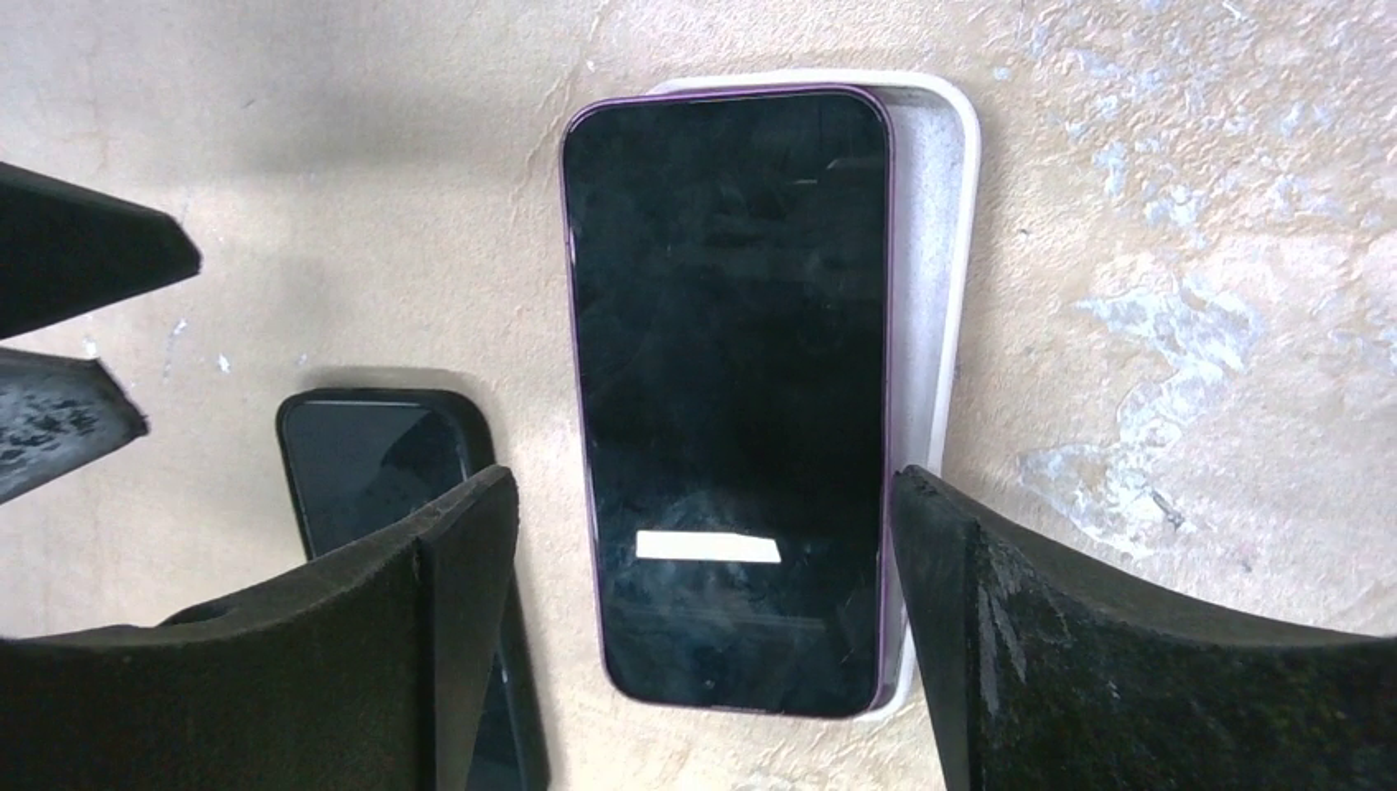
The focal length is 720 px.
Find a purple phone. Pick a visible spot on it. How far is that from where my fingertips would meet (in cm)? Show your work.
Where the fingertips would meet: pixel (704, 480), depth ≈ 15.0 cm
Purple phone: pixel (725, 182), depth ≈ 15.1 cm
Forward = object depth - fingertip depth = 15.1 - 15.0 = 0.1 cm
Right of the fingertips ≈ 0.4 cm
Down from the fingertips ≈ -6.3 cm
Straight-line distance = √(forward² + right² + down²) = √(0.1² + 0.4² + (-6.3)²) = 6.3 cm
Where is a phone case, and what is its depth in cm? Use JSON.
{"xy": [928, 106], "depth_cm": 14.6}
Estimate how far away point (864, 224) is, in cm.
14.6
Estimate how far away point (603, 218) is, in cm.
15.9
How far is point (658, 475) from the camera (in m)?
0.172
